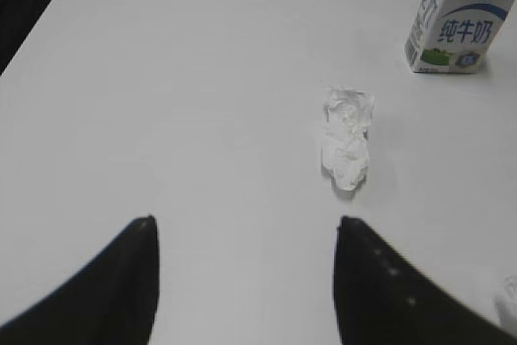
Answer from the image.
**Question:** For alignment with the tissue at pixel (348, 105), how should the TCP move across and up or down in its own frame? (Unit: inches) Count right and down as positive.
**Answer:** (+3.6, +2.4)

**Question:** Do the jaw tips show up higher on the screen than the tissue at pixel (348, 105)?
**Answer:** no

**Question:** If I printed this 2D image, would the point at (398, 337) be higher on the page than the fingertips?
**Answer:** no

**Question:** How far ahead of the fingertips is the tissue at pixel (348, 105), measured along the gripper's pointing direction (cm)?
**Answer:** 28.7

